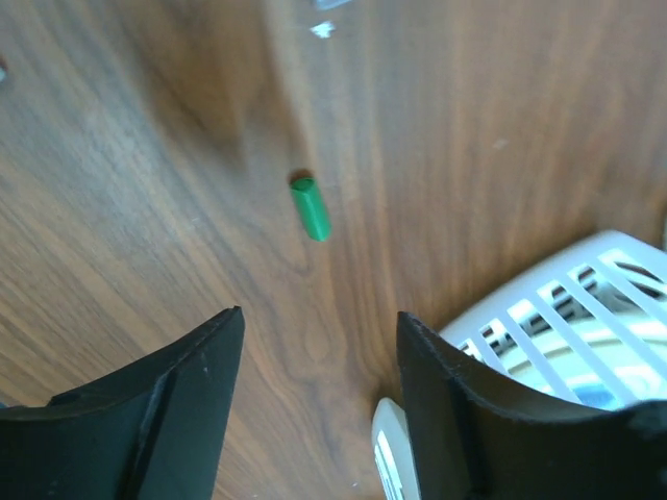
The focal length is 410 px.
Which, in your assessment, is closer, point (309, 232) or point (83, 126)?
point (83, 126)

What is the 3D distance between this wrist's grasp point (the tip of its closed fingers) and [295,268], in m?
0.078

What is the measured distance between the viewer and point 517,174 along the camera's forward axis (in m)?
0.227

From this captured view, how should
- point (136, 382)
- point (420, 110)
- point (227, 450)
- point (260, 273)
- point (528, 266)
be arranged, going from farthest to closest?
1. point (227, 450)
2. point (528, 266)
3. point (260, 273)
4. point (420, 110)
5. point (136, 382)

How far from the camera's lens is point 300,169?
18.7 cm

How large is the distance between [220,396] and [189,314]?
0.369 feet

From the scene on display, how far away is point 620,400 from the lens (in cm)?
19.0

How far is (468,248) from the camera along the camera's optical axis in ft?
0.829

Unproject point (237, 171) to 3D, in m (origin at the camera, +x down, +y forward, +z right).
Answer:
(-0.036, 0.179, -0.045)

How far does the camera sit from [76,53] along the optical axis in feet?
0.448

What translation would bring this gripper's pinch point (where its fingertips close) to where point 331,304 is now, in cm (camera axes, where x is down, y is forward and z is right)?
(0.7, 10.0, 0.3)

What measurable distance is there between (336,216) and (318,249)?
0.072 ft

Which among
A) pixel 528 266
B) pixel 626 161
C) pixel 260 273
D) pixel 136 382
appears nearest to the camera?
pixel 136 382

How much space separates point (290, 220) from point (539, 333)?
0.159 m

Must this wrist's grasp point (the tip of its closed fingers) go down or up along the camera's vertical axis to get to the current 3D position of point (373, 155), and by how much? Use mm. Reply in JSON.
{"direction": "up", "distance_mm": 71}

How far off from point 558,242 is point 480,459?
0.248 metres

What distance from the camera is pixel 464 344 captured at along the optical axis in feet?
0.869

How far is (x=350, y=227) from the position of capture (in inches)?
8.53

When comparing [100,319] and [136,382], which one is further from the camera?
[100,319]

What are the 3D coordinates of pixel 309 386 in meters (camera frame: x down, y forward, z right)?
(0.097, 0.294, -0.023)

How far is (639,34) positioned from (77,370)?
13.30 inches

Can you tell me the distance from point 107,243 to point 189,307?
0.055 m

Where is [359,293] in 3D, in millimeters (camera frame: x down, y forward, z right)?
(24, 250, 12)

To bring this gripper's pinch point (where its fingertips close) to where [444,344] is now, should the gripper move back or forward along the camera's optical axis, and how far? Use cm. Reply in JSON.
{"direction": "back", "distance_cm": 3.8}

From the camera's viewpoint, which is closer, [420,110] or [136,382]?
[136,382]

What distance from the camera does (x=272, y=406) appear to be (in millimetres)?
297

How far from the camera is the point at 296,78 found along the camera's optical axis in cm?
16.2
